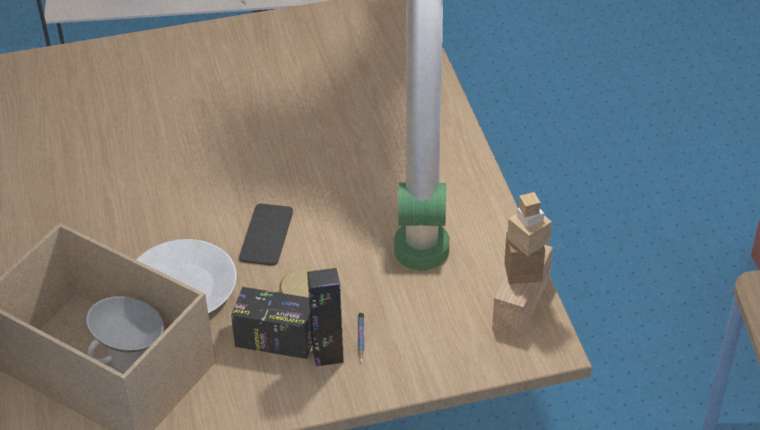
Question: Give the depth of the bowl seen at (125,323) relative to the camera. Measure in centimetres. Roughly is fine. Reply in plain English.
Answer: The bowl seen at (125,323) appears at a camera distance of 232 centimetres.

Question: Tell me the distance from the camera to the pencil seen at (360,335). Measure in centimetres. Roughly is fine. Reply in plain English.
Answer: The camera sees the pencil seen at (360,335) at a depth of 241 centimetres.

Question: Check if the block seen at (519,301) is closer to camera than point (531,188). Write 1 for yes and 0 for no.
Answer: 1

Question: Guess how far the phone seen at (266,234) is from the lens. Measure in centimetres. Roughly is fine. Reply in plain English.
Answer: From the viewpoint of this photo, the phone seen at (266,234) is 258 centimetres away.

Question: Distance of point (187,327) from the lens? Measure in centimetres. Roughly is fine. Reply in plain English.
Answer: Point (187,327) is at a depth of 226 centimetres.

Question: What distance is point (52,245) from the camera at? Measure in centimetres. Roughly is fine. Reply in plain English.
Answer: Relative to the camera, point (52,245) sits at a depth of 238 centimetres.

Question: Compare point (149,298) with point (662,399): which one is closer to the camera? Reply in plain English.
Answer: Of point (149,298) and point (662,399), the shallower in depth is point (149,298).

